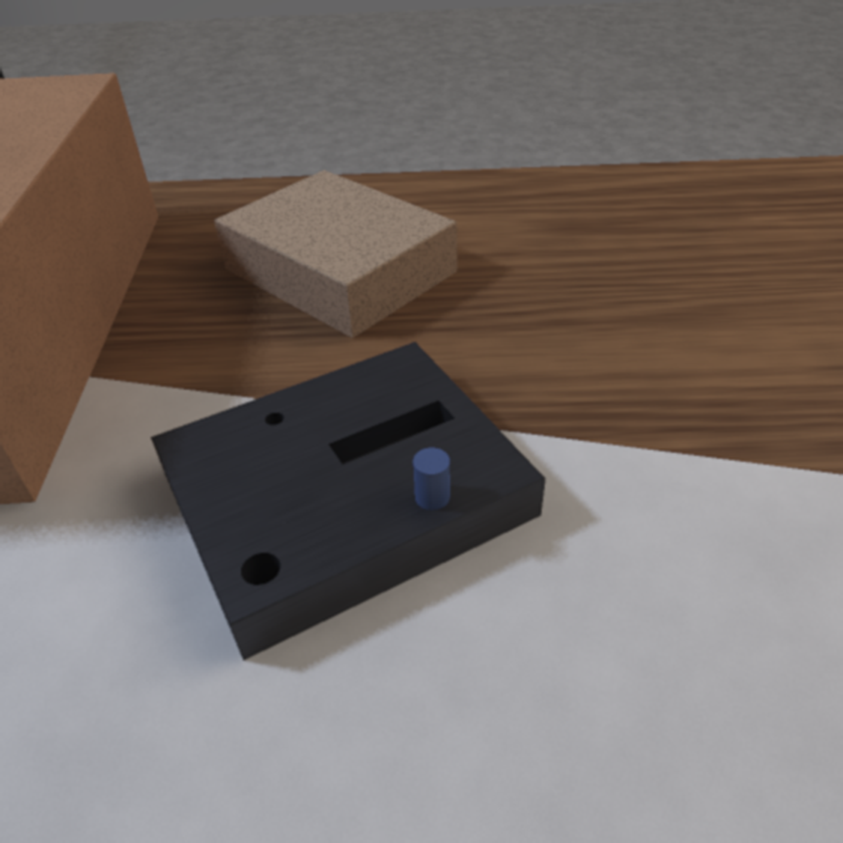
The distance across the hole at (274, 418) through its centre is 0.008 meters.
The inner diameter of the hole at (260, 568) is 0.013 meters.
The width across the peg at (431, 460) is 0.012 meters.
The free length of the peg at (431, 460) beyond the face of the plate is 0.018 meters.
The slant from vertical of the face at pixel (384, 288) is 0°.
